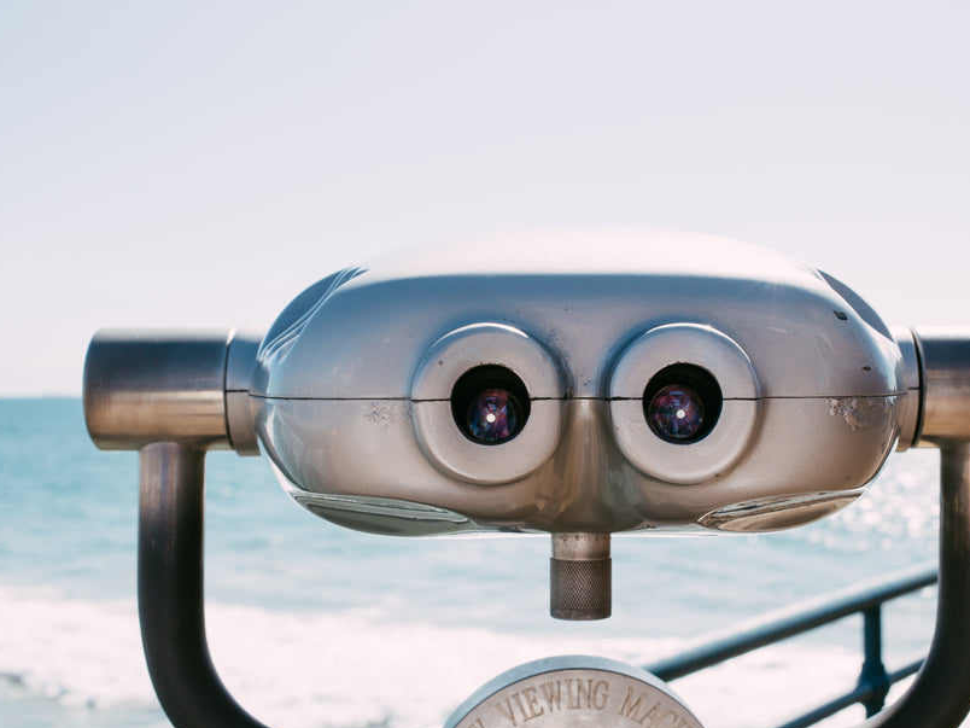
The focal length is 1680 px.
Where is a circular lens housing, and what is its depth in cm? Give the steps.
Position in the image: (683, 402)
Edge pixels: (679, 322), (687, 483)
Size in the image = √((687 − 679)² + (483 − 322)²) = 161 px
True size ≈ 5.4 cm
Depth = focal length × true size / size in the image = 1680 × 5.4 / 161 = 56.3 cm
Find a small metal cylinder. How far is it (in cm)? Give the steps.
Position in the image: (171, 388)
Edge pixels: (85, 388), (247, 389)
Size in the image = √((247 − 85)² + (389 − 388)²) = 162 px
True size ≈ 6.5 cm
Depth = focal length × true size / size in the image = 1680 × 6.5 / 162 = 67.4 cm
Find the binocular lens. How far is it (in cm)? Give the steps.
Position in the image: (490, 405)
Edge pixels: (475, 367), (504, 442)
Size in the image = √((504 − 475)² + (442 − 367)²) = 80 px
True size ≈ 2.8 cm
Depth = focal length × true size / size in the image = 1680 × 2.8 / 80 = 58.8 cm
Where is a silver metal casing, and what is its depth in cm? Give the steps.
Position in the image: (578, 386)
Edge pixels: (250, 391), (901, 382)
Size in the image = √((901 − 250)² + (391 − 382)²) = 651 px
True size ≈ 22.6 cm
Depth = focal length × true size / size in the image = 1680 × 22.6 / 651 = 58.3 cm
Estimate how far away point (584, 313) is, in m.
0.573
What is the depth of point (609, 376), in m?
0.569
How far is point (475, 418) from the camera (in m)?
0.578
